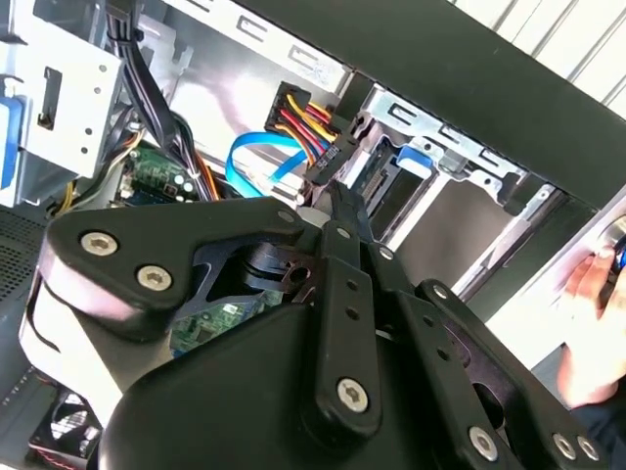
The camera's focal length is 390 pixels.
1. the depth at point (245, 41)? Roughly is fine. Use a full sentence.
From the look of it, point (245, 41) is 0.15 metres from the camera.
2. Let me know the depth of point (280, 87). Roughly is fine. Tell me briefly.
Point (280, 87) sits 0.18 metres from the camera.
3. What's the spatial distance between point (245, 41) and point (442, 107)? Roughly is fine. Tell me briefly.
The Euclidean distance from point (245, 41) to point (442, 107) measures 0.08 metres.
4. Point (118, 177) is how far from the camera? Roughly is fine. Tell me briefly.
The camera is separated from point (118, 177) by 0.35 metres.
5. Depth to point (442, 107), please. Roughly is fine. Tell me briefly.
The z-distance from the camera to point (442, 107) is 0.16 metres.
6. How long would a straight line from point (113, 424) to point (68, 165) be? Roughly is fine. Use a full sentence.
The real-world distance between point (113, 424) and point (68, 165) is approximately 0.17 metres.
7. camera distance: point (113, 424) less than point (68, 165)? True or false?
true
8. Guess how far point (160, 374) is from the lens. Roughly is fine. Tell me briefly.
Point (160, 374) appears at a camera distance of 0.06 metres.
